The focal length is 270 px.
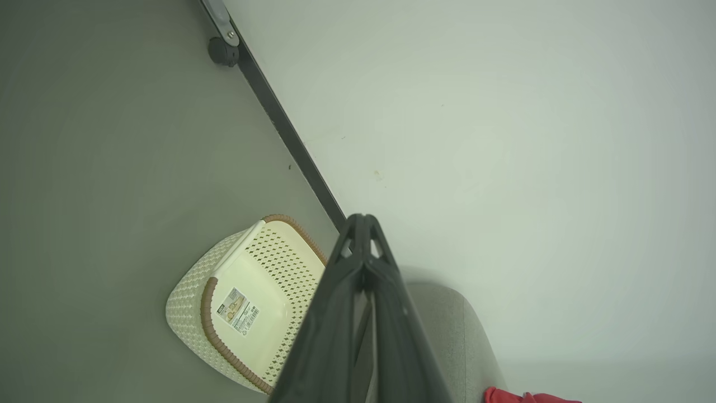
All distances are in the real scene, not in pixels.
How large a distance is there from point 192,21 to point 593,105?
85.5 cm

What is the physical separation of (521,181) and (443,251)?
11.22 inches

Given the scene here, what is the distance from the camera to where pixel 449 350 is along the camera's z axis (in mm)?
652

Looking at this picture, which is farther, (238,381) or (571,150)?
(571,150)

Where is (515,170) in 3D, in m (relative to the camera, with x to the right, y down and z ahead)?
(0.359, -0.104, 0.621)

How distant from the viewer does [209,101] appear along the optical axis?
57.5 cm

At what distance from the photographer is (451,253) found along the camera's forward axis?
0.80 m

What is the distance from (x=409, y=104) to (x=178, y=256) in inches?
21.78

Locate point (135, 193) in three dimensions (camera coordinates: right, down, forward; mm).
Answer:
(-356, -35, 416)

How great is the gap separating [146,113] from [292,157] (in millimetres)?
364

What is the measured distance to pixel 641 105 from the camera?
48.1 cm

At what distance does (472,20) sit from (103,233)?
71.0 centimetres

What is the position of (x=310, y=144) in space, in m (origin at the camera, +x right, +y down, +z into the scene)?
(-0.136, -0.193, 0.742)

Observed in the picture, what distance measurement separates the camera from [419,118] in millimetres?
625

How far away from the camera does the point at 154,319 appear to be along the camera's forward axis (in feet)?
1.32

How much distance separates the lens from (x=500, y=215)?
2.266 feet

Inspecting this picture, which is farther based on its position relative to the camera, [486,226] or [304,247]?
[486,226]

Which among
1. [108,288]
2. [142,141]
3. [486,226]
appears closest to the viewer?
[108,288]

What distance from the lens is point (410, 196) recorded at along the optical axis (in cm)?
73.9

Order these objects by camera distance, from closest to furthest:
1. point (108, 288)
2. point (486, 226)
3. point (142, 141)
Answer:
point (108, 288) < point (142, 141) < point (486, 226)

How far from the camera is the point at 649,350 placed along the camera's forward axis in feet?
2.57

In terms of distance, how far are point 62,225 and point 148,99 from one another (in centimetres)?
25.6
